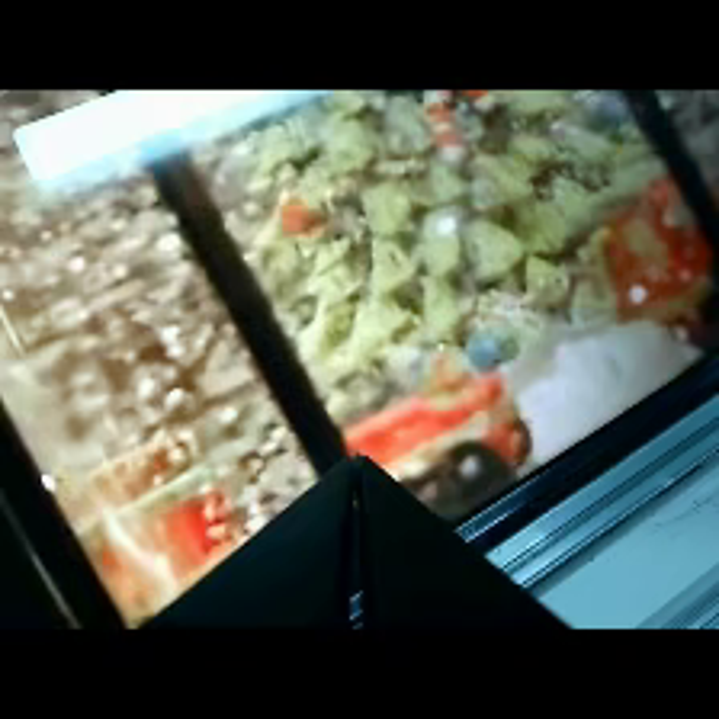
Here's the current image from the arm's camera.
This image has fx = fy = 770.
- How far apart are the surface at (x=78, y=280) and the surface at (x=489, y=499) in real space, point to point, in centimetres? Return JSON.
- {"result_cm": 30.3}
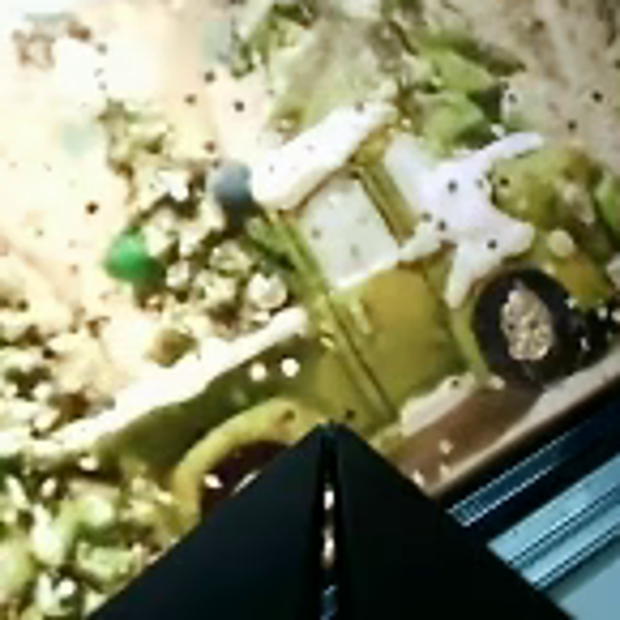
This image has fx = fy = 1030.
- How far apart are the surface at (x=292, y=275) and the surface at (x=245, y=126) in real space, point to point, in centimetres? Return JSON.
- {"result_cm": 7.6}
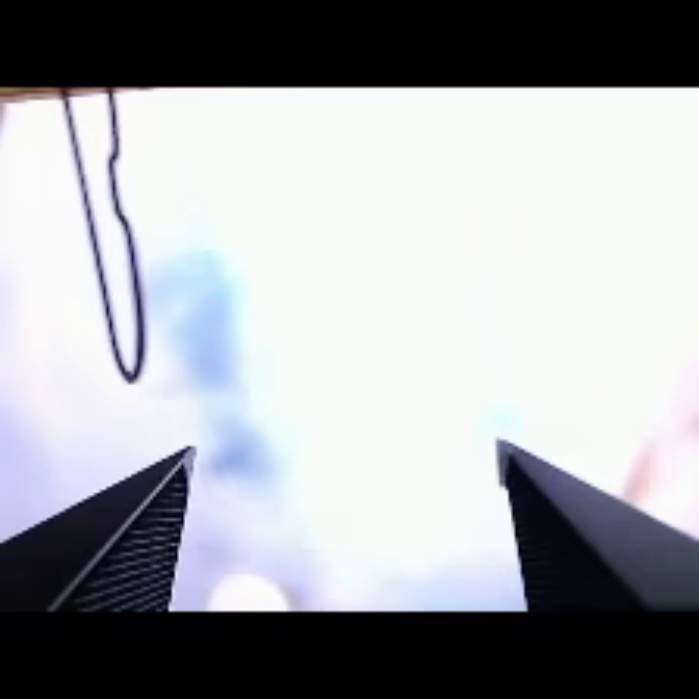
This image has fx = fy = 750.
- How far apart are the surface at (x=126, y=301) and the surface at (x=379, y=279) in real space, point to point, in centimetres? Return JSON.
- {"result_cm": 12.9}
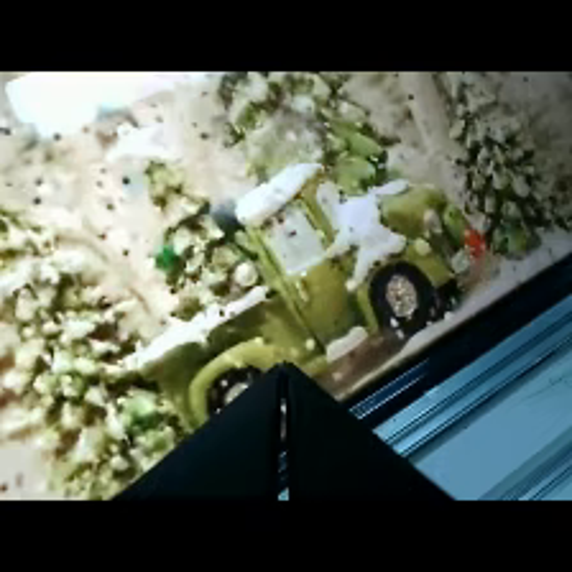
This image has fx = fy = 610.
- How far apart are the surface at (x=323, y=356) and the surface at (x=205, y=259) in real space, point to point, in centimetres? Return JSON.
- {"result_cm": 12.6}
